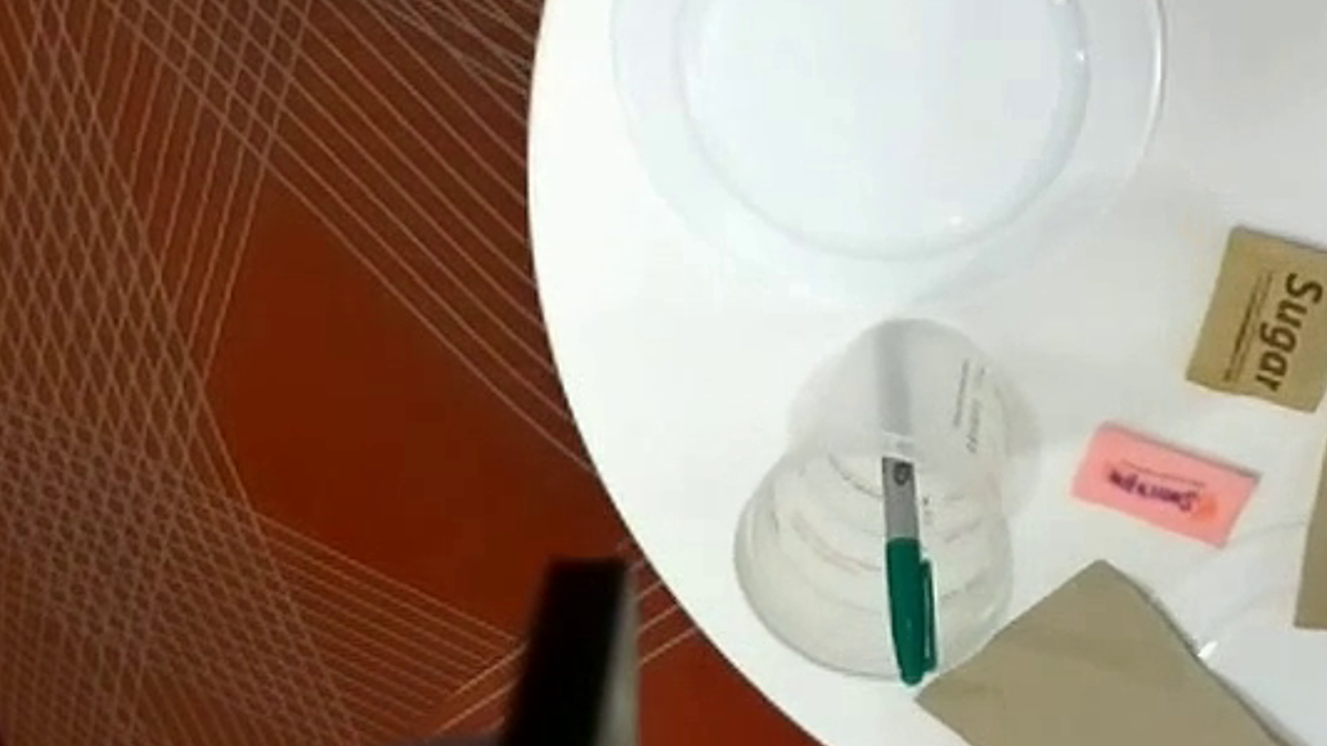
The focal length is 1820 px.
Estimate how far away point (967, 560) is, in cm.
64.6
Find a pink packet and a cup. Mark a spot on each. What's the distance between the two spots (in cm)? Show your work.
Pink packet: pixel (1154, 483), depth: about 69.1 cm
Cup: pixel (913, 401), depth: about 67.3 cm
Offset in the image plane: about 9.8 cm
Depth offset = 69.1 - 67.3 = 1.8 cm
Distance = sqrt(offset in the image plane^2 + depth offset^2) = sqrt(9.8^2 + 1.8^2) = 10.0 cm
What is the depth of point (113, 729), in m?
1.314
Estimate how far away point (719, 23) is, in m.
0.632
